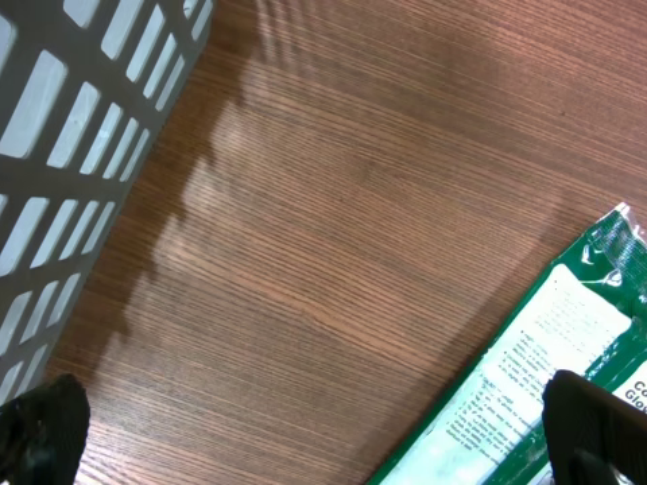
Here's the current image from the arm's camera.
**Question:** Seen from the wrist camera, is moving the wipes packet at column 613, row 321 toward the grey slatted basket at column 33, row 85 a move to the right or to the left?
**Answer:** left

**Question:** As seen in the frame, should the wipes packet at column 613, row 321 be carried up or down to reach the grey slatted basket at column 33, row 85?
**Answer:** up

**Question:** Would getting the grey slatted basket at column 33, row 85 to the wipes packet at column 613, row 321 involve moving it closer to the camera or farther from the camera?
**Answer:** farther

